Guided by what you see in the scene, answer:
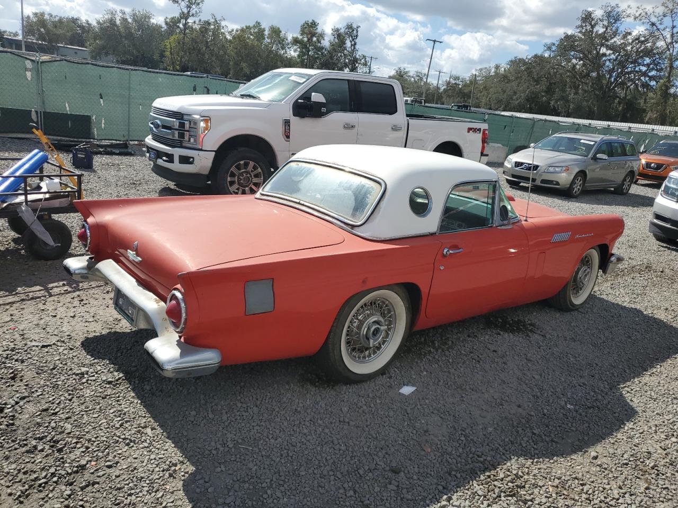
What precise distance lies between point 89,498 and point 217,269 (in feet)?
3.98

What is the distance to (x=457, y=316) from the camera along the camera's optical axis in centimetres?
411

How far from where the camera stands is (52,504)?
7.65 ft

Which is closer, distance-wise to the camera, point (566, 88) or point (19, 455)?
point (19, 455)

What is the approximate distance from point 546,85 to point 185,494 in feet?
215

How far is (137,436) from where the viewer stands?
111 inches

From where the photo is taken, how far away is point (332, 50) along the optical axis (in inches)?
2391

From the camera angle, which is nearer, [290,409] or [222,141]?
[290,409]

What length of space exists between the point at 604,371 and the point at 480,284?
1293mm

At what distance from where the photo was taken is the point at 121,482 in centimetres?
251

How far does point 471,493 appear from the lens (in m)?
2.70

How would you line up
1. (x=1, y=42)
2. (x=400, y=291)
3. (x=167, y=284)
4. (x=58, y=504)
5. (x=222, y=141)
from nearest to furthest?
(x=58, y=504), (x=167, y=284), (x=400, y=291), (x=222, y=141), (x=1, y=42)

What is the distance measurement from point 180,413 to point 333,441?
3.05 ft

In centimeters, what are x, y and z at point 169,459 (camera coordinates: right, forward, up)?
(-89, 269, -107)

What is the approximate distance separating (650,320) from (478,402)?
3.01m

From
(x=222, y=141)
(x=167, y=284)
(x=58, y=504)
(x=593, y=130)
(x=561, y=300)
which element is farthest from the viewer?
(x=593, y=130)

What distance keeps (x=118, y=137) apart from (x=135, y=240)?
12.6 m

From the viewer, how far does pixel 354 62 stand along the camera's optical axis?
61.0 m

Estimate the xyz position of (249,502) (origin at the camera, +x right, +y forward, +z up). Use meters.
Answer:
(-0.43, 2.47, -1.19)

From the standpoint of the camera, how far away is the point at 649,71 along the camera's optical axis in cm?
5331

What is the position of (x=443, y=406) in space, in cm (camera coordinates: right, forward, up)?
(70, 346, -103)

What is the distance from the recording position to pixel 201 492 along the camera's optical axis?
250 cm

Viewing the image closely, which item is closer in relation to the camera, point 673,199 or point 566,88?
point 673,199
